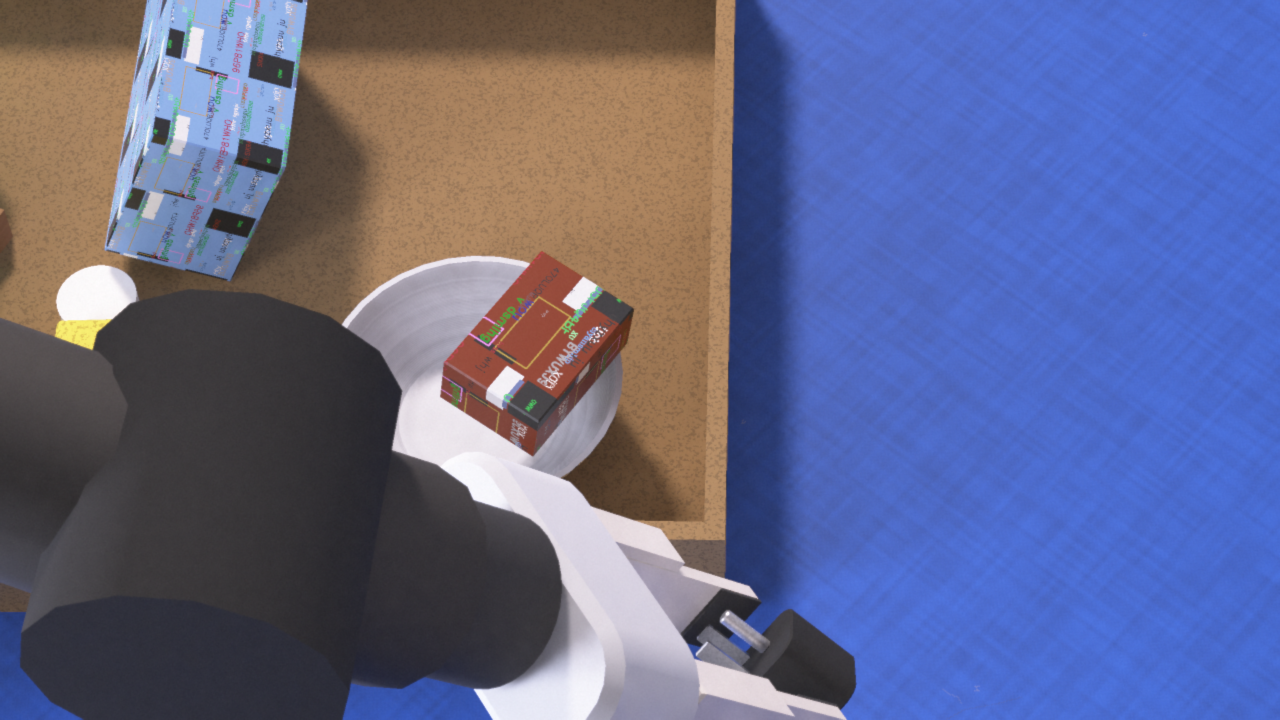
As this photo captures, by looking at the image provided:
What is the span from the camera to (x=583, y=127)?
4.773 ft

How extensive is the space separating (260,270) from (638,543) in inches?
22.13

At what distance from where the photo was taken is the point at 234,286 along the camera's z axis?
140.3 cm

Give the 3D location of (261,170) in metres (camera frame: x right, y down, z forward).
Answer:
(-0.176, -0.088, 1.329)

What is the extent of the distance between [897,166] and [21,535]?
796 millimetres

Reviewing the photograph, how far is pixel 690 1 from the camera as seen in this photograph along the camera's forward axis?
59.10 inches

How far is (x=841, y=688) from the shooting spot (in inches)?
35.79

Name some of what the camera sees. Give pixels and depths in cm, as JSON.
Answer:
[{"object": "charger", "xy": [784, 656], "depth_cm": 90.5}]

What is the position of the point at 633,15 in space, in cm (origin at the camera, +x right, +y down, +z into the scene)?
(-0.3, -18.0, 149.6)

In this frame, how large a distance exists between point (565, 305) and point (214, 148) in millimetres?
179

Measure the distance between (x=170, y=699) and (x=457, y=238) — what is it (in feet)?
2.334

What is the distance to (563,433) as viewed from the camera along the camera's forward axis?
1341 millimetres

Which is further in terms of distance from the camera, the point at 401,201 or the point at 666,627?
the point at 401,201

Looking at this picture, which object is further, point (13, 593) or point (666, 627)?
point (13, 593)

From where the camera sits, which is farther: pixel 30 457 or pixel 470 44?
pixel 470 44

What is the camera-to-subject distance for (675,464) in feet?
4.394

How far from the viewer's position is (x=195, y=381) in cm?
71.2

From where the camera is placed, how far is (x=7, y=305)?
1399 millimetres
